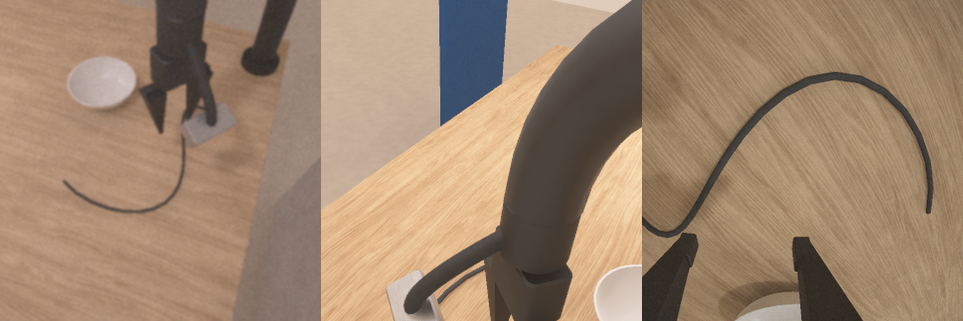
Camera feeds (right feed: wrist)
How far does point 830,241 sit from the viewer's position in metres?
0.238

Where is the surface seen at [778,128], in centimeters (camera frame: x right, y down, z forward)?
(-1.9, -2.6, 18.5)

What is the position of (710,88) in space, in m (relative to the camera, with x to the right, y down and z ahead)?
(-0.071, -0.057, 0.164)

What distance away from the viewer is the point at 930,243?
0.275 m

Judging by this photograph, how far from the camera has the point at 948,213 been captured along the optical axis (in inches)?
10.25

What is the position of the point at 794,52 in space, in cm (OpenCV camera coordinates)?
(-0.4, -8.4, 16.5)

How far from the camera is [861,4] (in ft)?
0.517

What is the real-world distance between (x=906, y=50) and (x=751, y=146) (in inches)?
6.45

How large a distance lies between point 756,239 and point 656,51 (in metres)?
0.203

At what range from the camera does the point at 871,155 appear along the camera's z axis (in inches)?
8.19

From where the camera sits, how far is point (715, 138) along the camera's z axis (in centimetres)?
17.9

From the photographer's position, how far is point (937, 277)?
12.55 inches

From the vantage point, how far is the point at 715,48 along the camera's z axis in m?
0.153

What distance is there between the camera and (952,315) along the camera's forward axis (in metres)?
0.434

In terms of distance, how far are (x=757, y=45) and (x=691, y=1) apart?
67 mm
